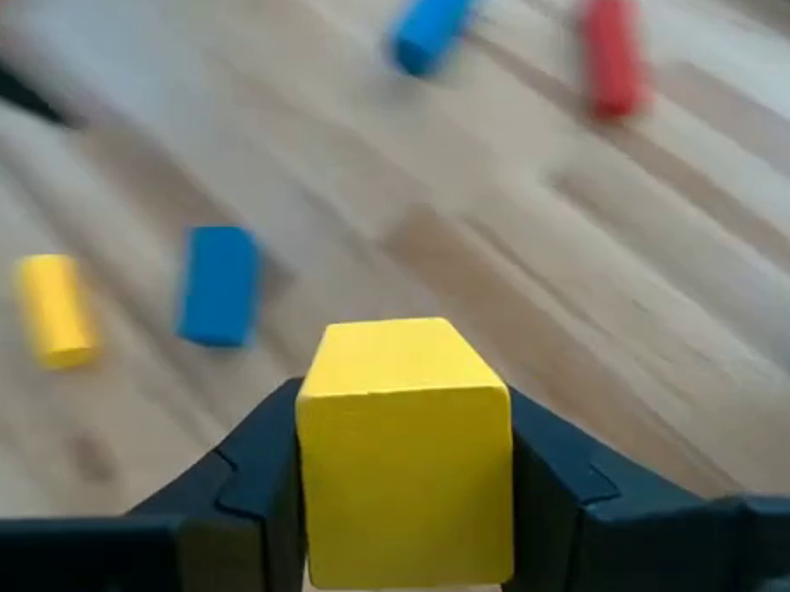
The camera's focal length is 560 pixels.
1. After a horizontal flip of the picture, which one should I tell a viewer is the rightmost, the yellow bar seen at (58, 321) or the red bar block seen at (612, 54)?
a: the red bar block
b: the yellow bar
b: the yellow bar
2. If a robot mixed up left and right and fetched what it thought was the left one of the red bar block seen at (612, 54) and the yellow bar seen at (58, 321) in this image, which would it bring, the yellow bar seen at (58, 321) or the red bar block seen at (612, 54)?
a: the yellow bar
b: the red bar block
b: the red bar block
